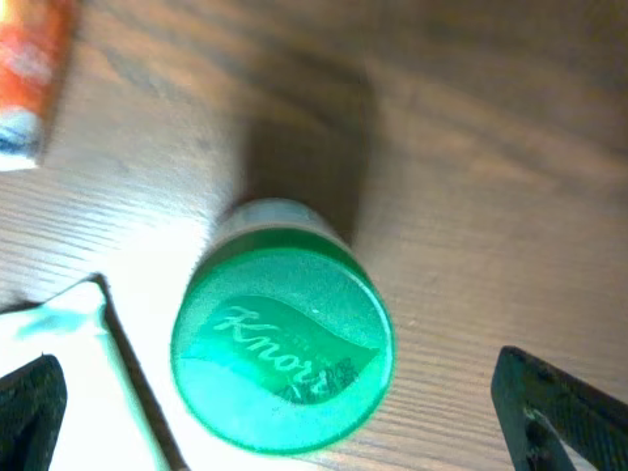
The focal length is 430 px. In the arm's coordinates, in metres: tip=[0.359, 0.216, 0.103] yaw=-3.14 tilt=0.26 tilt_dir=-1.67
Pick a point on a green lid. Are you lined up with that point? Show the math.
Green lid: pixel (281, 351)
Spot straight below the gripper: (268, 340)
Gap right in the image ≈ 0.004 m
Gap up in the image ≈ -0.003 m
Image right, in the arm's axes = (cos(yaw), sin(yaw)) = (cos(-3.14), sin(-3.14)) = (-1.000, -0.002)
Image up, in the arm's axes = (-sin(yaw), cos(yaw)) = (0.002, -1.000)
Move = gap right × image right + gap up × image up = 0.004 × (-1.000, -0.002) + (-0.003) × (0.002, -1.000) = (-0.004, 0.003) m
Target = tip + move = (0.359, 0.216) + (-0.004, 0.003) = (0.355, 0.219) m
Distance to move = √((-0.004)² + 0.003²) = 0.005 m
Lined up (within 0.02 m)? 0.005 < 0.02, so yes
